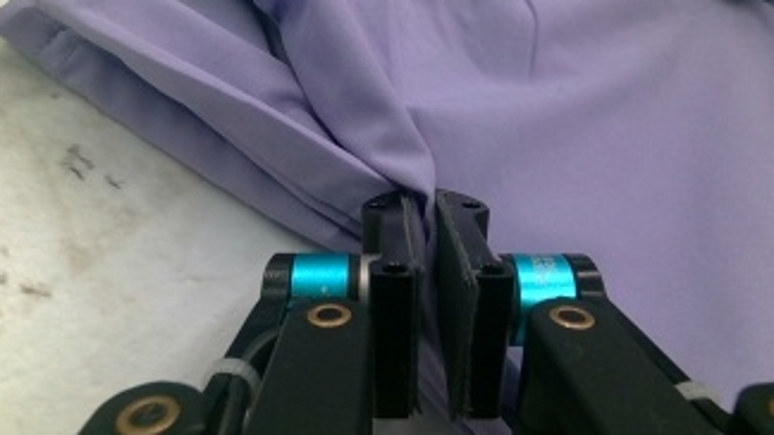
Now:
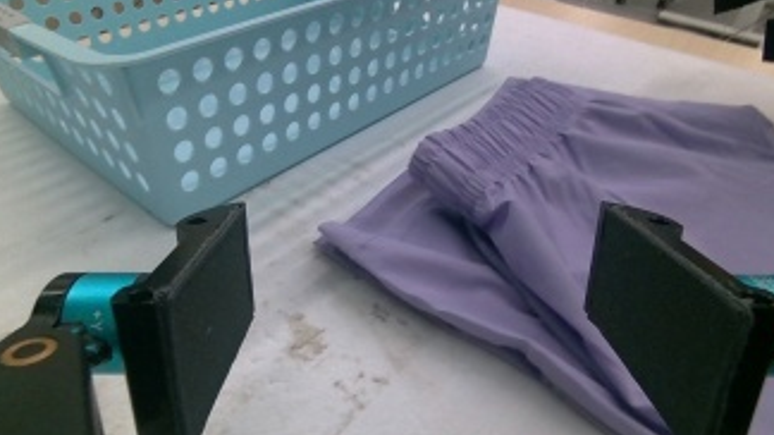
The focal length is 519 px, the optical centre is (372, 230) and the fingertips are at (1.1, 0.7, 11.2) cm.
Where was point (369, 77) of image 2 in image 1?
out of view
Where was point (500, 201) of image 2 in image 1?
out of view
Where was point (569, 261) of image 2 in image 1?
[408, 91]
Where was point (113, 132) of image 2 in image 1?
out of view
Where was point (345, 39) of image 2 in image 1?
out of view
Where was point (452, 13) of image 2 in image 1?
out of view
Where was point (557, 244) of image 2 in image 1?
[392, 60]
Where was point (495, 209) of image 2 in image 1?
out of view
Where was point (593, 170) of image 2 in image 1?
out of view
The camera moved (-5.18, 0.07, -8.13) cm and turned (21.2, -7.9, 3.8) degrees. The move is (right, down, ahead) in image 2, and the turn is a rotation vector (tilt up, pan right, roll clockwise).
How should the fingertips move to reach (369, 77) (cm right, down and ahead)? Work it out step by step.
Same point in image 1: out of view, so can't triangulate
Depth ≈ 29.0 cm
Right of the camera = (x - centre x) · depth / focal length = (369 - 372) · 29.0 / 519 = -0.2 cm
Down from the camera = (y - centre y) · depth / focal length = (77 - 230) · 29.0 / 519 = -8.5 cm
Offset = (right, down, depth) - fingertips = (-0.2, -8.5, 29.0) - (1.1, 0.7, 11.2) = (-1.3, -9.2, 17.8) cm
Is that point where the fingertips would close? no
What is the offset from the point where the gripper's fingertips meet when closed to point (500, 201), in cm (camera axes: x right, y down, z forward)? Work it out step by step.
Same point in image 1: out of view, so can't triangulate
Depth ≈ 20.4 cm
Right of the camera = (x - centre x) · depth / focal length = (500 - 372) · 20.4 / 519 = 5.0 cm
Down from the camera = (y - centre y) · depth / focal length = (201 - 230) · 20.4 / 519 = -1.1 cm
Offset = (right, down, depth) - fingertips = (5.0, -1.1, 20.4) - (1.1, 0.7, 11.2) = (3.9, -1.8, 9.2) cm
Is that point where the fingertips would close? no
